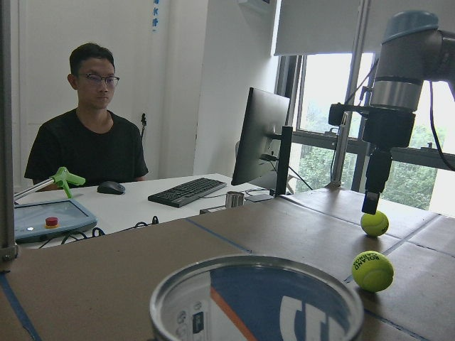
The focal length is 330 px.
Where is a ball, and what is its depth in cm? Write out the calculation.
Location: (372, 268)
Endpoints: (372, 251), (372, 291)
Size in the image = 291 - 251 = 40 px
Physical size ≈ 6.7 cm
Depth = focal length × physical size / size in the image = 330 × 6.7 / 40 = 55.3 cm
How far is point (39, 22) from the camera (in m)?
2.225
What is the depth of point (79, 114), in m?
1.428
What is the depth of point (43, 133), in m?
1.351
